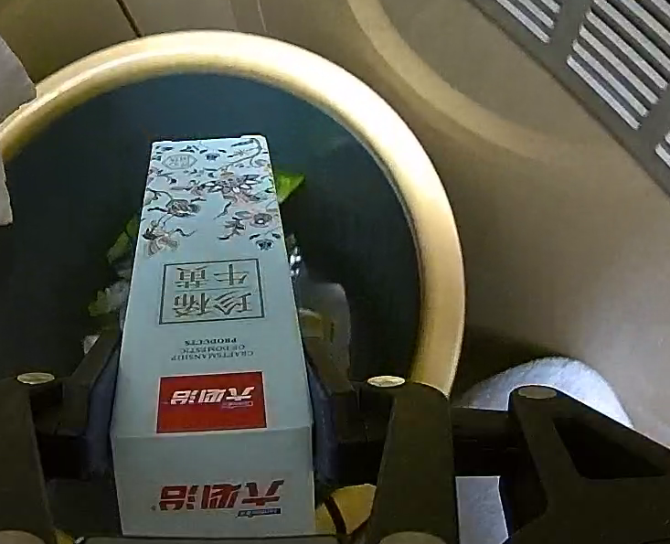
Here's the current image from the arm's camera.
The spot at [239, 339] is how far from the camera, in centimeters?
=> 13.6 cm.
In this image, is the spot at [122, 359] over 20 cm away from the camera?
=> No.
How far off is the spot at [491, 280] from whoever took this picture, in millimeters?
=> 388 mm.
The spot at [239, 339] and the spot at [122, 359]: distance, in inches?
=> 0.9 in.
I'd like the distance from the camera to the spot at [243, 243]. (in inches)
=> 6.6 in.
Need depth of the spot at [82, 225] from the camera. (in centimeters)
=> 43.2 cm.
